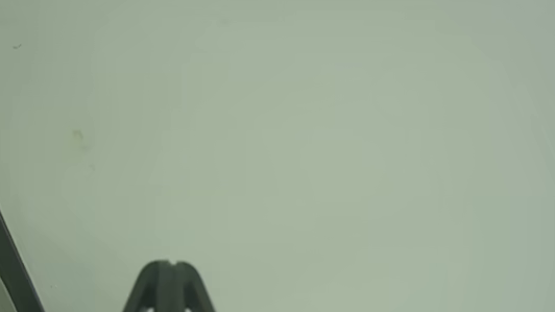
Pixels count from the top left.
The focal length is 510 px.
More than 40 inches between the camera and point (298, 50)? no
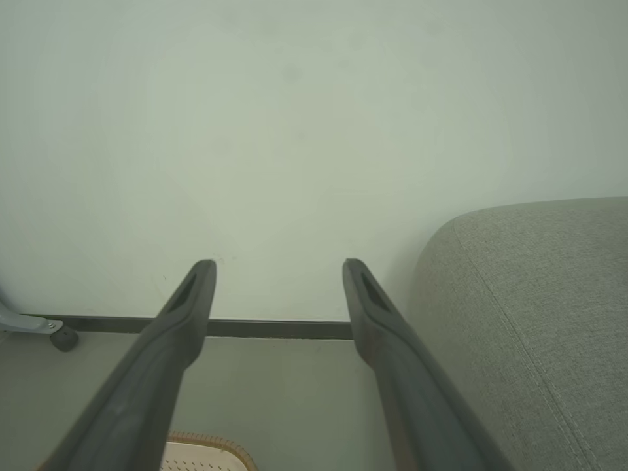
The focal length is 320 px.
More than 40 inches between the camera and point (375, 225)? no
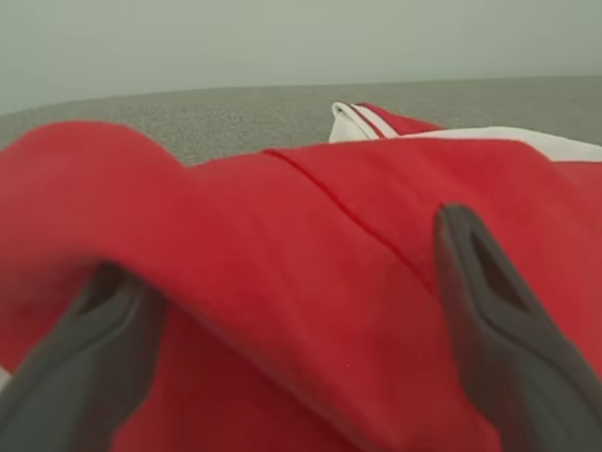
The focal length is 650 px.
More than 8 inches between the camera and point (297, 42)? yes
